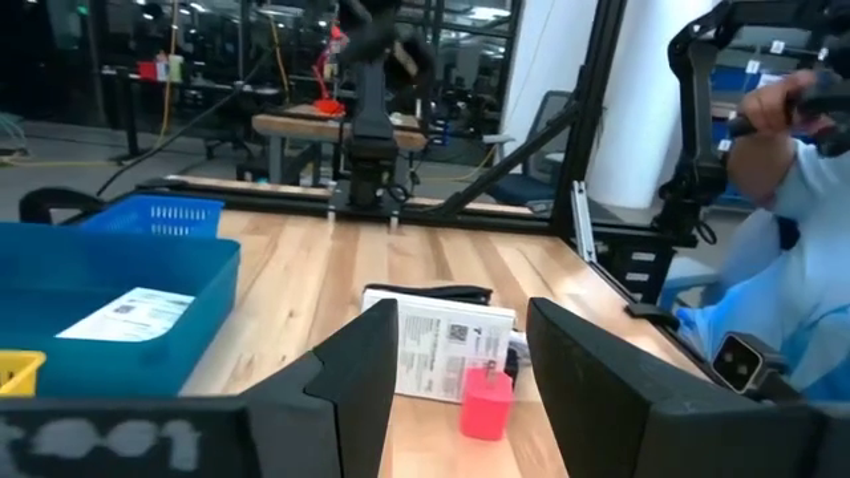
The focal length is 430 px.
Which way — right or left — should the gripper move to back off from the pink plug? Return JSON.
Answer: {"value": "left"}
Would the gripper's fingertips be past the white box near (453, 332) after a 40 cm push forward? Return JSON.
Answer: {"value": true}
